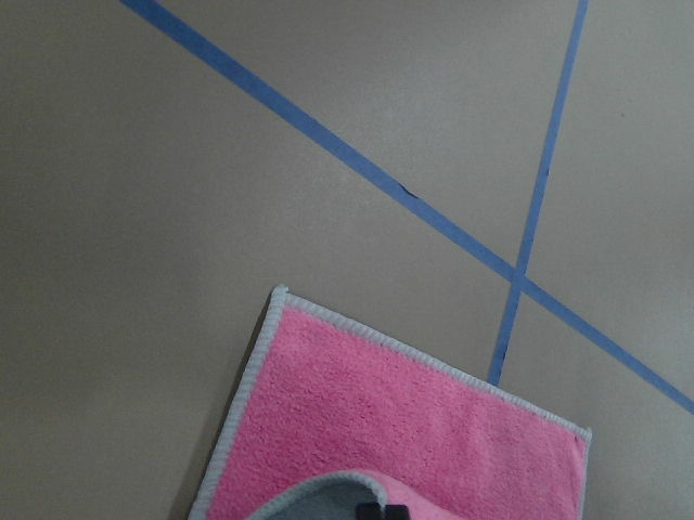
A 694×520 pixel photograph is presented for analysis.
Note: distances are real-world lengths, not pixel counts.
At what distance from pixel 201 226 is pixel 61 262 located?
0.175 feet

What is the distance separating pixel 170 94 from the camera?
0.211m

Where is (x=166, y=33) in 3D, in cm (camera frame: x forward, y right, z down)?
(21.3, -7.6, -9.7)

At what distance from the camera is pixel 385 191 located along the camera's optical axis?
265 millimetres

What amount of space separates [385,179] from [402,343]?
3.40 inches

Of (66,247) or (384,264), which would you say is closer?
(66,247)

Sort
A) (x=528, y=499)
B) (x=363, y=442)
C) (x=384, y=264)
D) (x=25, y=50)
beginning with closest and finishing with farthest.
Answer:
(x=25, y=50)
(x=363, y=442)
(x=384, y=264)
(x=528, y=499)

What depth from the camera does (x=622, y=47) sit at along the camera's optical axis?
0.422 meters

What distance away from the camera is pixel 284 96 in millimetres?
239

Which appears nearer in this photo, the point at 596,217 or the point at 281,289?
the point at 281,289

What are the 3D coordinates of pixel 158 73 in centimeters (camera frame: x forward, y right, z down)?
(20.9, -7.8, -7.9)

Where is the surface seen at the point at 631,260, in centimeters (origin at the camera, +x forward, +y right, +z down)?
(39.0, 22.1, -0.1)

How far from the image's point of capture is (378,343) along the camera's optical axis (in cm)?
24.7

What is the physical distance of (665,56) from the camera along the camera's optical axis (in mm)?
462

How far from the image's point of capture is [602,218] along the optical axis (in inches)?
14.74

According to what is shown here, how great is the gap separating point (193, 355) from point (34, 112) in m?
0.108

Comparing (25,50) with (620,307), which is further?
(620,307)

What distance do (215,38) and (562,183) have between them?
250 millimetres

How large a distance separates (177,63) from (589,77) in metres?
0.317

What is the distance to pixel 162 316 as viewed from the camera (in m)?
0.199

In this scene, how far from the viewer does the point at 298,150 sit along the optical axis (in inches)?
9.45

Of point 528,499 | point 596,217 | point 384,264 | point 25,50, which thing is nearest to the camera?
point 25,50

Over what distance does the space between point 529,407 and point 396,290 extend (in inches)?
4.72
